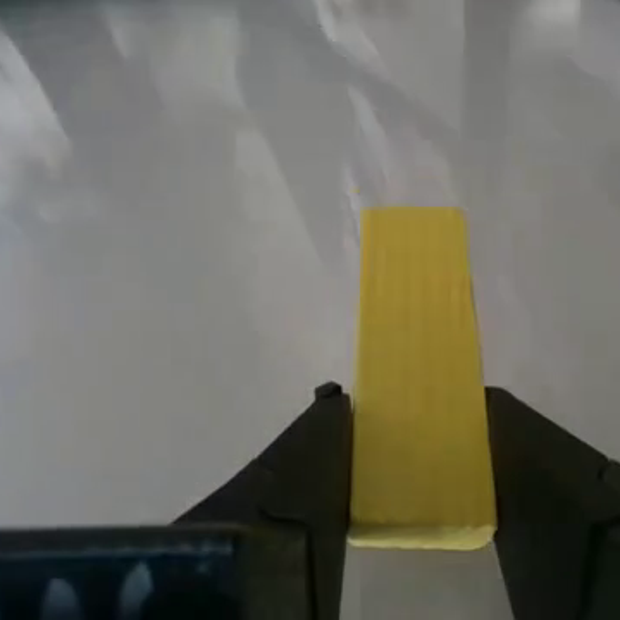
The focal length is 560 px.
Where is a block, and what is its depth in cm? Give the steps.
Position in the image: (415, 369)
Edges: (355, 378), (481, 378)
Apparent size = 481 - 355 = 126 px
True size ≈ 2.3 cm
Distance from the camera = focal length · true size / apparent size = 560 · 2.3 / 126 = 10.2 cm
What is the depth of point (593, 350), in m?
0.157
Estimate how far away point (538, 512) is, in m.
0.077
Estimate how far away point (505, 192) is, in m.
0.207
